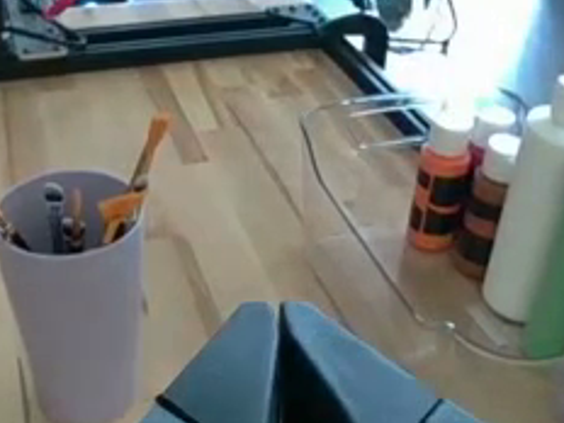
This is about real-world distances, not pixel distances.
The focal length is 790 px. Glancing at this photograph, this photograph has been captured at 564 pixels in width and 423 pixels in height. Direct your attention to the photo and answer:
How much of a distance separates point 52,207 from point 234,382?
32.9 centimetres

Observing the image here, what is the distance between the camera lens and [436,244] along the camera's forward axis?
582 mm

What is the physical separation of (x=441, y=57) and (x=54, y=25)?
217.5cm

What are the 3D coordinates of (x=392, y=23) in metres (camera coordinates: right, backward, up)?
(0.352, -2.583, 0.611)

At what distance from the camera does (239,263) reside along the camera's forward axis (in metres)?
0.566

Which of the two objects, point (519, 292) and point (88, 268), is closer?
point (88, 268)

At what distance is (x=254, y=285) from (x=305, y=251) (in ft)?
0.180

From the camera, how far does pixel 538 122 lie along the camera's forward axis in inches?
18.34

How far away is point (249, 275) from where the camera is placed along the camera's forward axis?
554 mm

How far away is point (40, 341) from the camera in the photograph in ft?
1.299

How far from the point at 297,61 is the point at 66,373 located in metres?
0.528

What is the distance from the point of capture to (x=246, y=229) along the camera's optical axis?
600 millimetres

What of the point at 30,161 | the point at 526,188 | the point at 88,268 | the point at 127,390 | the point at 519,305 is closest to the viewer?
the point at 88,268

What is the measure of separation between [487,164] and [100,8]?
573 millimetres

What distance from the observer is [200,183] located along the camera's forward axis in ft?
2.123

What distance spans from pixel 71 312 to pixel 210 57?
20.50 inches

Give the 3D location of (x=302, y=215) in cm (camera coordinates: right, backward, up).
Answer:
(1.5, -62.0, -0.3)

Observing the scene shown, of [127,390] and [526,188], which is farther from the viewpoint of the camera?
[526,188]

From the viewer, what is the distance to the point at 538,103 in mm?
2586

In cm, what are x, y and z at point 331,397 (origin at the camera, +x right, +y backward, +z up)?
(0.5, -7.8, -1.8)

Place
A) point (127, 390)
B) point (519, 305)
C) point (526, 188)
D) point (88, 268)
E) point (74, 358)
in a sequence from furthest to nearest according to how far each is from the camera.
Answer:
point (519, 305) → point (526, 188) → point (127, 390) → point (74, 358) → point (88, 268)

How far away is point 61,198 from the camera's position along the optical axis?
38.8cm

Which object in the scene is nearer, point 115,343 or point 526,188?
point 115,343
